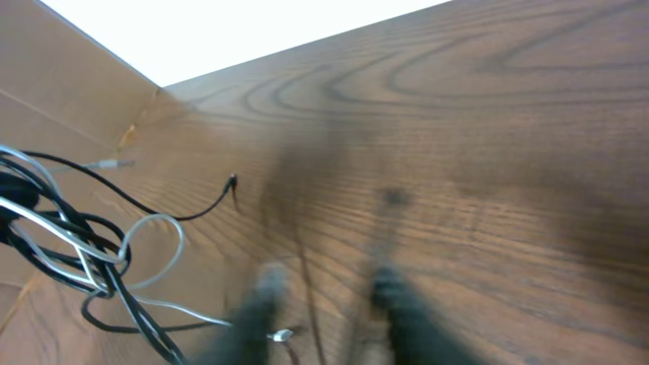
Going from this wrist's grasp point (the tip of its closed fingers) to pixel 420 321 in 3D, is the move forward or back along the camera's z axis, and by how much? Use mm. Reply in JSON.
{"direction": "back", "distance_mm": 31}

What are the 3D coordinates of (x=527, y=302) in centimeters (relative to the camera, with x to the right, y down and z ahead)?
(12.1, 7.2, 19.1)

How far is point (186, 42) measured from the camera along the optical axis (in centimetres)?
66.3

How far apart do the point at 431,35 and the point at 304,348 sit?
1.088 ft

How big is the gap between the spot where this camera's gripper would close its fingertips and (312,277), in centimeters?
20.6

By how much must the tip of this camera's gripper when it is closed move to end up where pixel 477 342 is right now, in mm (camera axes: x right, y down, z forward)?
(94, 62, 101)

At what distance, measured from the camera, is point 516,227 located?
0.702 ft

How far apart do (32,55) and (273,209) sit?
30.87 inches

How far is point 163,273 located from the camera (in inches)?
17.43

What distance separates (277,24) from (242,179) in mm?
257

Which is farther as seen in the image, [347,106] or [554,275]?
[347,106]

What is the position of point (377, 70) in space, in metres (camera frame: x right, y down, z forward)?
(0.065, -0.128, 0.380)

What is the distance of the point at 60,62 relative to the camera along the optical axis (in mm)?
783

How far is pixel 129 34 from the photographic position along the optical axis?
727 mm

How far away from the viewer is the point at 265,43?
1.855 feet

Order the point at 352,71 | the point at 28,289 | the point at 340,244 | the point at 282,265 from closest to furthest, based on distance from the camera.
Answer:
the point at 340,244, the point at 282,265, the point at 352,71, the point at 28,289

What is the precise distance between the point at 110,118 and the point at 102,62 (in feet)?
0.47

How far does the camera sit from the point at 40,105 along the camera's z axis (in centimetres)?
76.6

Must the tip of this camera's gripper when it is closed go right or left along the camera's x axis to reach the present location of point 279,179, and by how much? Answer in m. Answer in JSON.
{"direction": "left", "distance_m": 0.050}

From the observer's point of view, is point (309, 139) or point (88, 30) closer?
point (309, 139)

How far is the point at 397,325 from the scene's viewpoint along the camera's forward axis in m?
0.08

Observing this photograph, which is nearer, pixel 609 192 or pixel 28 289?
pixel 609 192

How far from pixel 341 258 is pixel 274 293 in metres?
0.08

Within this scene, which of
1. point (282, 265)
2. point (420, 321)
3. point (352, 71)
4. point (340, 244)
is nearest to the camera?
point (420, 321)

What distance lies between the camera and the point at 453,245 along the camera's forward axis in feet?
0.77

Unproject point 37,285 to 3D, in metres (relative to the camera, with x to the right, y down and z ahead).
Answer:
(-0.662, 0.244, 0.757)

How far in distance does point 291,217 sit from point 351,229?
8.0 cm
